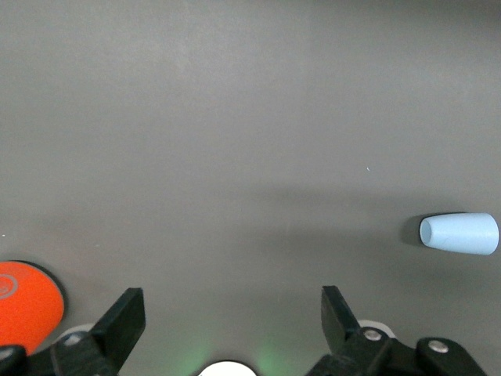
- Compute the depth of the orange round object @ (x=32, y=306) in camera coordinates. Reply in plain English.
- The distance between the lens and the orange round object @ (x=32, y=306) is 57.1 centimeters.
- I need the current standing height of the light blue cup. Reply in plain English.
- In this pose, the height of the light blue cup is 7.5 centimeters.
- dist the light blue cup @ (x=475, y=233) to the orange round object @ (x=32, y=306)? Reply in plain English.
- The segment joining the light blue cup @ (x=475, y=233) and the orange round object @ (x=32, y=306) has a length of 82.6 centimeters.
